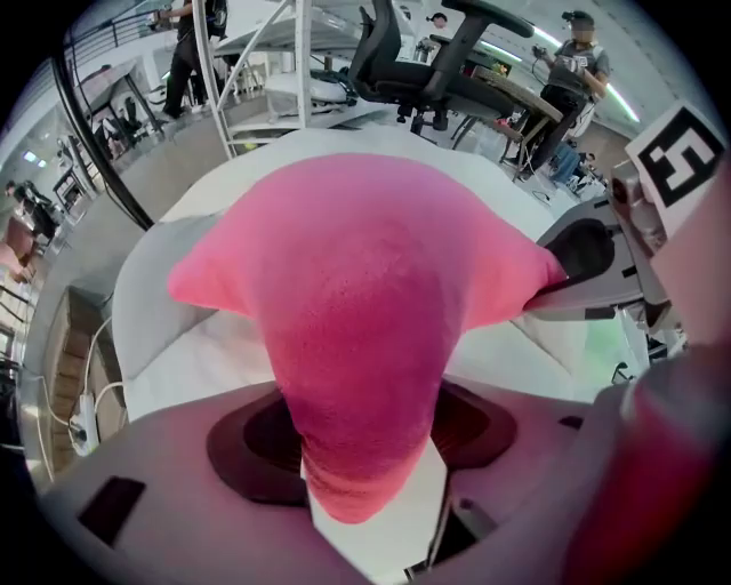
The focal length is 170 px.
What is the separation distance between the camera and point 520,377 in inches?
7.59

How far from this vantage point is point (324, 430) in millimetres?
62

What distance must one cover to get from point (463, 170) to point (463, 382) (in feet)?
1.526

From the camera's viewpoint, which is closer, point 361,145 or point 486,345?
point 486,345

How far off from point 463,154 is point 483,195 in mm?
164

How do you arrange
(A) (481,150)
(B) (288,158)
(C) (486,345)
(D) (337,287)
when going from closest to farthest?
(D) (337,287) → (C) (486,345) → (B) (288,158) → (A) (481,150)

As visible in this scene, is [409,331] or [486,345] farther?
[486,345]

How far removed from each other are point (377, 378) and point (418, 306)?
0.105ft

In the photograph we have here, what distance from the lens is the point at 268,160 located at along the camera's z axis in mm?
282

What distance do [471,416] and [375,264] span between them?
68 mm

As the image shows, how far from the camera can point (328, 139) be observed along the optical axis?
12.81 inches

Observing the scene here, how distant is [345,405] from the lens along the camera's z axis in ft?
0.200

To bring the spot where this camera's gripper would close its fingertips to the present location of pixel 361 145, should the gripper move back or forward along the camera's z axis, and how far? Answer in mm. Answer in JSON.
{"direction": "forward", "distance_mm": 221}

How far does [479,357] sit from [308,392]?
23.7cm

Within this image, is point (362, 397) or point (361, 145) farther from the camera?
point (361, 145)

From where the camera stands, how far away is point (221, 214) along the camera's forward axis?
23.6 cm

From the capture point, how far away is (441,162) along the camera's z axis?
0.343 m

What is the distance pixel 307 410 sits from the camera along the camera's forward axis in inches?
2.47

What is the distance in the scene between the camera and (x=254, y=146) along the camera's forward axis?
66.0 cm

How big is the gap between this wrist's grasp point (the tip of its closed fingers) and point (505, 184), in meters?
0.508

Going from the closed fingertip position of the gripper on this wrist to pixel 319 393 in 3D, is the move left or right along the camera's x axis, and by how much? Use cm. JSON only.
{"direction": "left", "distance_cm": 2.8}

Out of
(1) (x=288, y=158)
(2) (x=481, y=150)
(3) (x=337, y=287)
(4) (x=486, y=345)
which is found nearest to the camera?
(3) (x=337, y=287)

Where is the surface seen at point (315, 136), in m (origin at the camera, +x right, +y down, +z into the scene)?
(-0.132, -0.374, 0.326)

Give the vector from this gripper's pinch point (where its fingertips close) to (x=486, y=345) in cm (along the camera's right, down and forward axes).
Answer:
(16.4, 3.0, 11.0)

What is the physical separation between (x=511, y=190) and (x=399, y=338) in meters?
0.501

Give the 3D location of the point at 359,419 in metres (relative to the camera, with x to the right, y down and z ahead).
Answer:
(-0.004, 0.054, 0.060)

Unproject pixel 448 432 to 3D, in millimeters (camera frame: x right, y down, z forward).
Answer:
(36, 66, 62)
